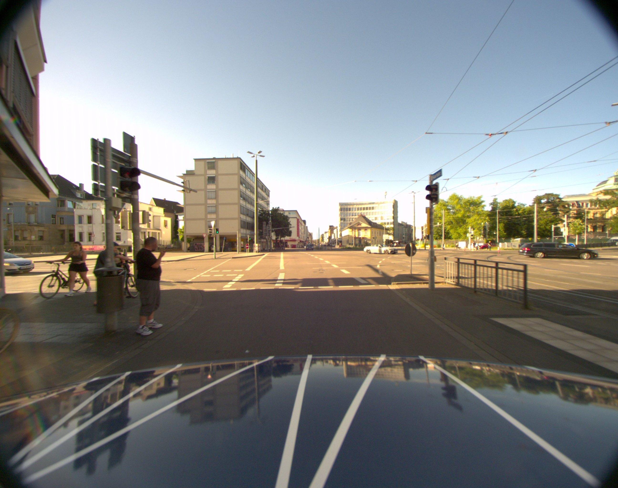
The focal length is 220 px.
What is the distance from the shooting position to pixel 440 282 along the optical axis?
26.0 feet

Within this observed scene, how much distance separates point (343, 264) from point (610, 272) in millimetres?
13619

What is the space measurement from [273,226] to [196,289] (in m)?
47.3

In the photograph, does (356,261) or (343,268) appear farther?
(356,261)

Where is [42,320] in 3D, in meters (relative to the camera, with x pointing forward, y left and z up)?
(4.91, 6.05, -1.68)

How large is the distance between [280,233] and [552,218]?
95.8 metres

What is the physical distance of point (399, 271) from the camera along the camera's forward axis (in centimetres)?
1165

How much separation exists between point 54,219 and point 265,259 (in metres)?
59.4

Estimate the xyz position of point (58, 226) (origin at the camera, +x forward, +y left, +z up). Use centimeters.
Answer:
(4918, 5715, 438)

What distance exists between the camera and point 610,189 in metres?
79.0

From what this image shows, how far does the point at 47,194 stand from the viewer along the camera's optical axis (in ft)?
22.9

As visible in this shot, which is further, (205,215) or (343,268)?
(205,215)

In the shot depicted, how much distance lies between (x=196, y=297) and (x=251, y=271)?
239 inches

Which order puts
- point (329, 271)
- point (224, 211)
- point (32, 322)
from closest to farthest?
point (32, 322) < point (329, 271) < point (224, 211)

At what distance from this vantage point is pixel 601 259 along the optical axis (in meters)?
18.0

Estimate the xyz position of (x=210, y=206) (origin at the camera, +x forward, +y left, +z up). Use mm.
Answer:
(45060, 20764, 8209)

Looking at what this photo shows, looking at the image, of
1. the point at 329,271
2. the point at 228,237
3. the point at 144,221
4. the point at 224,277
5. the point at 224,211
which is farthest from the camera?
the point at 228,237

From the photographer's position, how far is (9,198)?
6559 mm

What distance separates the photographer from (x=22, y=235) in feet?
121

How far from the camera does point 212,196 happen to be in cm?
4505

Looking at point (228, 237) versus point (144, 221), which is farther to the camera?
point (228, 237)

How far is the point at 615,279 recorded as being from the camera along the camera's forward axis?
891 cm

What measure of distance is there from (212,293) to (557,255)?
1079 inches
